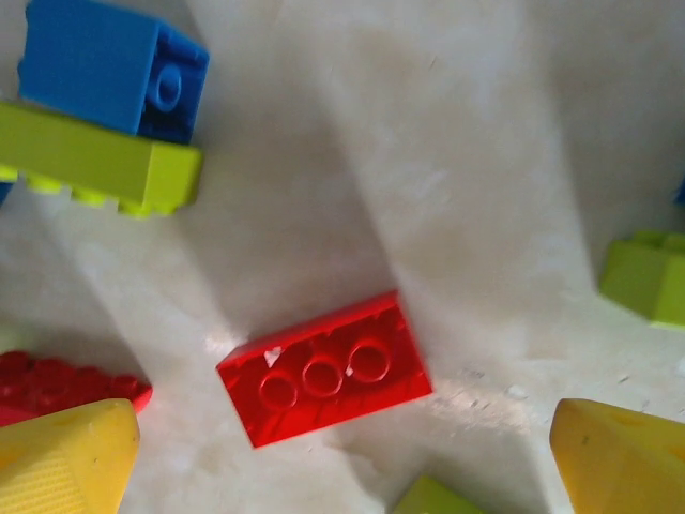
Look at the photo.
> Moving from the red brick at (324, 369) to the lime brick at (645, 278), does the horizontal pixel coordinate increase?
Yes
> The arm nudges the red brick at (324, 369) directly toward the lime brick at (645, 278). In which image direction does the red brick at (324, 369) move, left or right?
Right
